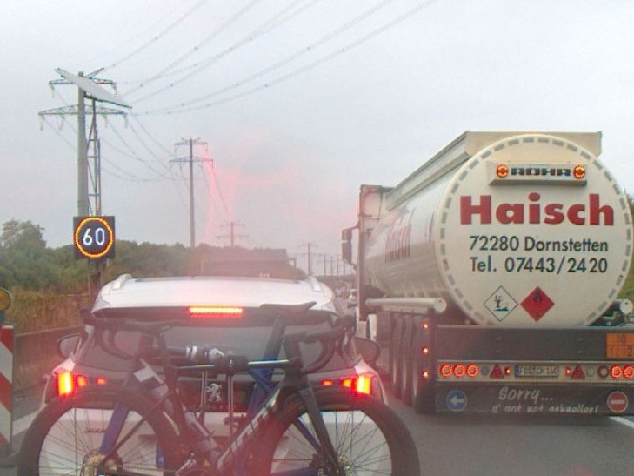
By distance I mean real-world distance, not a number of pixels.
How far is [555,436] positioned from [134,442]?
9.86 m

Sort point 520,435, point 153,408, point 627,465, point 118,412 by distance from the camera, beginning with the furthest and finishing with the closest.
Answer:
point 520,435 > point 627,465 > point 118,412 > point 153,408

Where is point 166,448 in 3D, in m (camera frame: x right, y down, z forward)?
(-0.67, 0.89, 6.18)

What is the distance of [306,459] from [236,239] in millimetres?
1020

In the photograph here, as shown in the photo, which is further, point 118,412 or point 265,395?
point 118,412

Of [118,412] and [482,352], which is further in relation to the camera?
[482,352]

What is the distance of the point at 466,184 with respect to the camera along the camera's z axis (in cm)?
1635

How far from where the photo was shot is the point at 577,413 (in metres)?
16.1

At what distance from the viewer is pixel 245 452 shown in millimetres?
5660

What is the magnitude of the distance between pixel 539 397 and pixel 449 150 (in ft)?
13.0

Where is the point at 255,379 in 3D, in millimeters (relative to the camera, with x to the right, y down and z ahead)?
(-258, 566, 5881)

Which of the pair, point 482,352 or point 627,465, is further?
point 482,352

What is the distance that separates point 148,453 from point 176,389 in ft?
1.52

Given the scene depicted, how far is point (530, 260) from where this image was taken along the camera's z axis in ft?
53.2

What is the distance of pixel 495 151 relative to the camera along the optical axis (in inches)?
646

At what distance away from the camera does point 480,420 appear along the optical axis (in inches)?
662

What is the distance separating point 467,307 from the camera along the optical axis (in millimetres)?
18723

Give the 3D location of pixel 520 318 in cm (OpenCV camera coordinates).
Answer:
(235, 90, 1631)

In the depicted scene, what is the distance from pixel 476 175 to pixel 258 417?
10640mm

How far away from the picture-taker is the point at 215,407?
244 inches

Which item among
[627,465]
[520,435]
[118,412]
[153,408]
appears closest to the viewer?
[153,408]

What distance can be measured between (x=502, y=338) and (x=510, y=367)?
1.07 feet

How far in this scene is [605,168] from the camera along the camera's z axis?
16.5 meters
